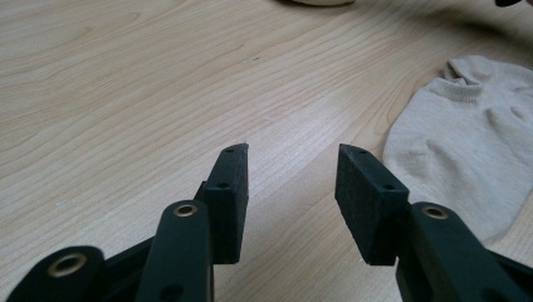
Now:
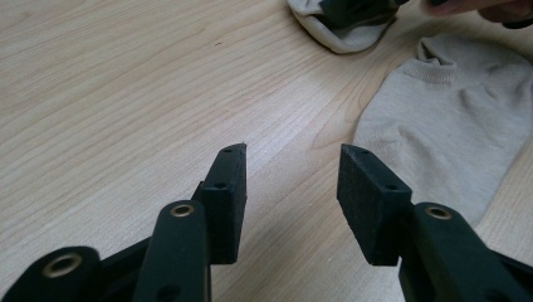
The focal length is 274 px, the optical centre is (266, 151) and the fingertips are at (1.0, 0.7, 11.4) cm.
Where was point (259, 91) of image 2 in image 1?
[294, 103]
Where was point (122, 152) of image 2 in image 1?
[172, 153]
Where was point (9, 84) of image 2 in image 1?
[74, 89]
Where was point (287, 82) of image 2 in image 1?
[320, 96]
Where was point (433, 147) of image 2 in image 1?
[460, 161]
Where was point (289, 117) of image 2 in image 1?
[323, 128]
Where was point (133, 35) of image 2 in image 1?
[180, 49]
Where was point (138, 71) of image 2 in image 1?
[185, 80]
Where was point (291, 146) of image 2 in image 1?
[324, 154]
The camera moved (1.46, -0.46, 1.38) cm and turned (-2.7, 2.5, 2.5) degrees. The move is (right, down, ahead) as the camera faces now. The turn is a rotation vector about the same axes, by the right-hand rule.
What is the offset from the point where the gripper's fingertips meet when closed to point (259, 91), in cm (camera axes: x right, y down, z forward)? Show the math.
Same point in image 1: (294, 103)
Lens distortion: small
Without the rotation = (294, 103) rotated by (2.7, -2.5, -2.5) degrees = (280, 89)
Parallax in x = 280 - 259 = 21 px
Pixels from centre = 280 - 266 = 14 px
Depth = (focal length × move right - pixels from centre × move ahead) / parallax = (274 × 1.46 - 14 × 1.38) / 21 = (400.04 - 19.32) / 21 = 380.72 / 21 = 18.1 cm
Right of the camera = (x - centre x) × depth / focal length = (259 - 266) × 18.1 / 274 = -0.5 cm
Down from the camera = (y - centre y) × depth / focal length = (91 - 151) × 18.1 / 274 = -4.0 cm
Offset = (right, down, depth) - fingertips = (-0.5, -4.0, 18.1) - (1.0, 0.7, 11.4) = (-1.5, -4.7, 6.7) cm
Between the fingers? no
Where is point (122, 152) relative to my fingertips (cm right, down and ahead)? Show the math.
Same point in image 1: (172, 153)
Lens distortion: small
Without the rotation = (172, 153) rotated by (2.7, -2.5, -2.5) degrees = (158, 144)
Parallax in x = 158 - 122 = 36 px
Pixels from centre = 158 - 266 = -108 px
Depth = (focal length × move right - pixels from centre × move ahead) / parallax = (274 × 1.46 - (-108) × 1.38) / 36 = (400.04 - (-149.04)) / 36 = 549.08 / 36 = 15.3 cm
Right of the camera = (x - centre x) × depth / focal length = (122 - 266) × 15.3 / 274 = -8.0 cm
Down from the camera = (y - centre y) × depth / focal length = (152 - 151) × 15.3 / 274 = 0.1 cm
Offset = (right, down, depth) - fingertips = (-8.0, 0.1, 15.3) - (1.0, 0.7, 11.4) = (-9.0, -0.6, 3.9) cm
Between the fingers? no
